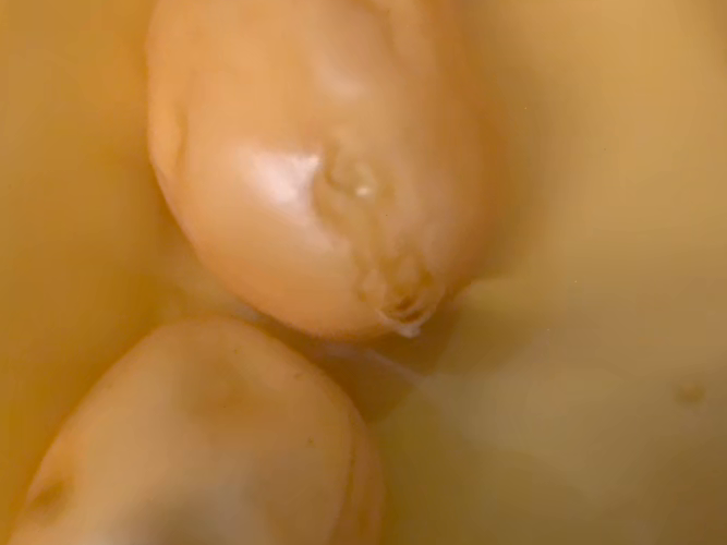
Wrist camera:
When you look at this picture and think about how far things are from the camera, which would you say is nearer, pixel [439, 121] or pixel [129, 207]?

Pixel [439, 121]

Find out if pixel [2, 437] is farther than 10 centimetres from the camera
True or false?

True

Range to pixel [572, 341]? No need to be exact.

About 15 centimetres

